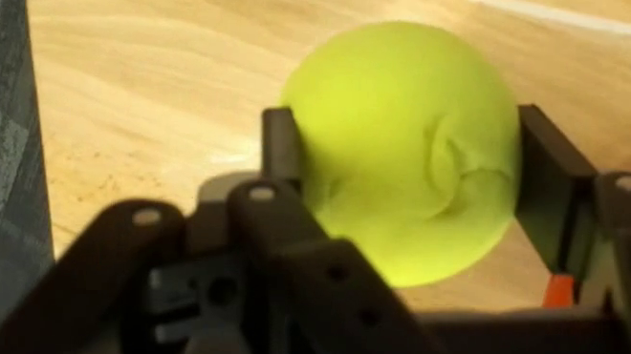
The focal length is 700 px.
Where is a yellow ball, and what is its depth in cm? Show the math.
Position in the image: (396, 94)
Edge pixels: (379, 23), (440, 279)
Apparent size = √((440 − 379)² + (279 − 23)²) = 263 px
True size ≈ 6.1 cm
Distance = focal length × true size / apparent size = 700 × 6.1 / 263 = 16.2 cm
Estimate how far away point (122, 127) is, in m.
0.29
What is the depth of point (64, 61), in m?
0.29
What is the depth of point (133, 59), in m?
0.27
